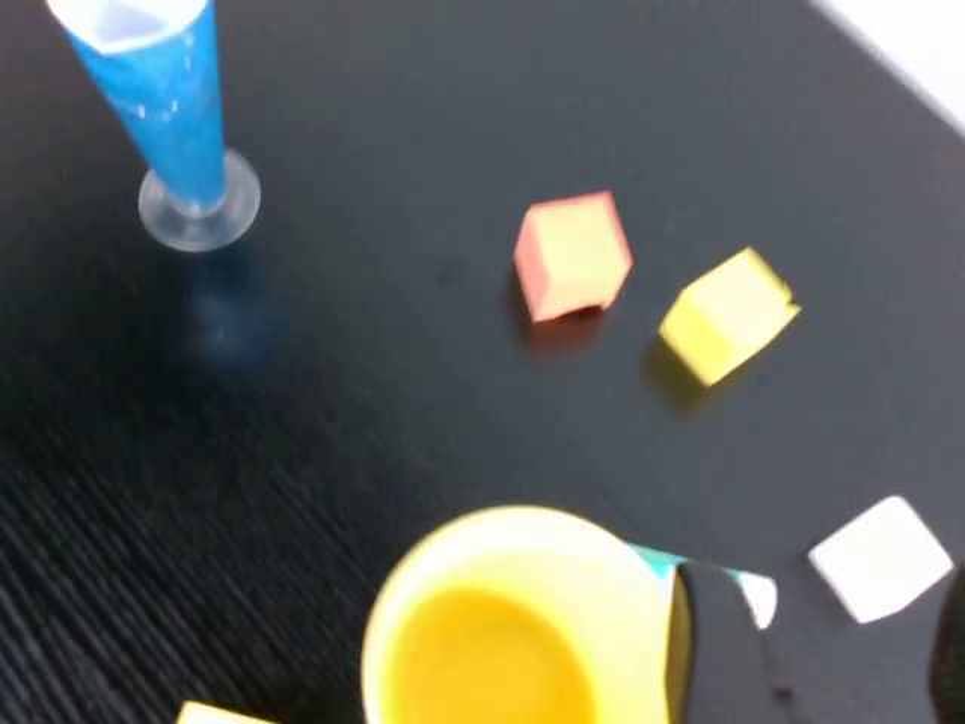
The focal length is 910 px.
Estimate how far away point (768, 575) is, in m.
0.374
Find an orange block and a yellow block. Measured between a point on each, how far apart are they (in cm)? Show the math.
Orange block: at (575, 260), depth ≈ 38.2 cm
Yellow block: at (729, 315), depth ≈ 38.6 cm
Offset across the image ≈ 6.9 cm
Depth offset = 38.6 − 38.2 = 0.4 cm
Total distance = √(offset across the image² + depth offset²) = √(6.9² + 0.4²) = 6.9 cm
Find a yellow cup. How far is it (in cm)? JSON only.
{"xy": [520, 617], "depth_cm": 29.8}
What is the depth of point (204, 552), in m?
0.353
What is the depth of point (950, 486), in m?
0.400
